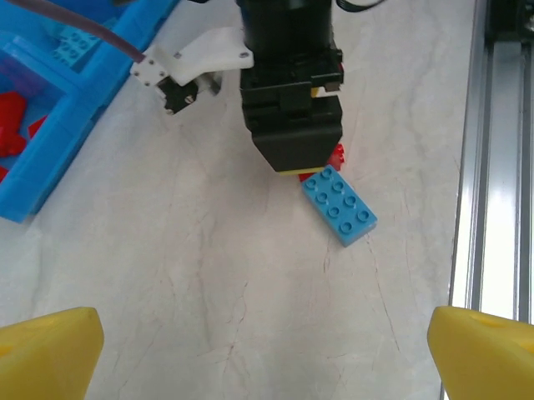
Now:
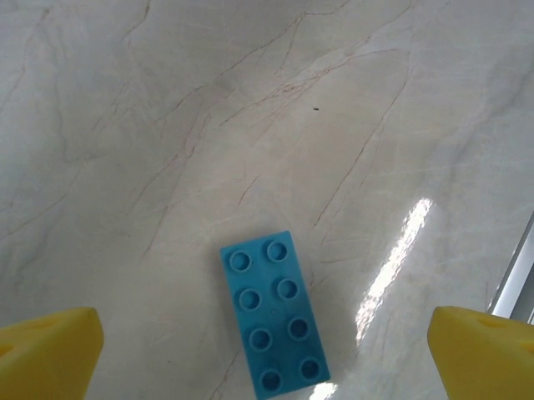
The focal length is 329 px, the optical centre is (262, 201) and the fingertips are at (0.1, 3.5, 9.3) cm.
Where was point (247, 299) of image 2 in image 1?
[321, 197]
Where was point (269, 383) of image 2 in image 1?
[345, 229]
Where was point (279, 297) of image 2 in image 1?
[335, 191]
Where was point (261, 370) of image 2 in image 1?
[340, 223]
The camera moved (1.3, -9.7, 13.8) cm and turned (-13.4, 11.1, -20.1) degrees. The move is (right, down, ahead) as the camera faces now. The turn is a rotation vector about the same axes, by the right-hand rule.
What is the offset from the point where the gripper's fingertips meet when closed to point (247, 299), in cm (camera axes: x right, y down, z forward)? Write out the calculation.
In image 1: (321, 197)
Lens distortion: small
Corrected for the turn = (321, 197) rotated by (13.4, -11.1, 20.1) degrees = (270, 130)
Parallax in y = 130 - 299 = -169 px
Pixels from centre = 130 - 201 = -71 px
Depth = (focal length * move down - pixels from centre * move ahead) / parallax = (329 * (-9.7) - (-71) * 13.8) / (-169) = (-3191.3 - (-979.8)) / (-169) = -2211.5 / (-169) = 13.1 cm
Right of the camera = (x - centre x) * depth / focal length = (247 - 262) * 13.1 / 329 = -0.6 cm
Down from the camera = (y - centre y) * depth / focal length = (299 - 201) * 13.1 / 329 = 3.9 cm
From the fingertips = (right, down, depth) - fingertips = (-0.6, 3.9, 13.1) - (0.1, 3.5, 9.3) = (-0.7, 0.4, 3.8) cm
Between the fingers? no
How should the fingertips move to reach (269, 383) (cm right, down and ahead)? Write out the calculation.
In image 1: (345, 229)
Lens distortion: small
Corrected for the turn = (345, 229) rotated by (13.4, -11.1, 20.1) degrees = (280, 169)
Parallax in y = 169 - 383 = -214 px
Pixels from centre = 169 - 201 = -32 px
Depth = (focal length * move down - pixels from centre * move ahead) / parallax = (329 * (-9.7) - (-32) * 13.8) / (-214) = (-3191.3 - (-441.6)) / (-214) = -2749.7 / (-214) = 12.8 cm
Right of the camera ~ 0.3 cm
Down from the camera ~ 7.2 cm
From the fingertips = (right, down, depth) - fingertips = (0.3, 7.2, 12.8) - (0.1, 3.5, 9.3) = (0.2, 3.7, 3.5) cm
Between the fingers? no
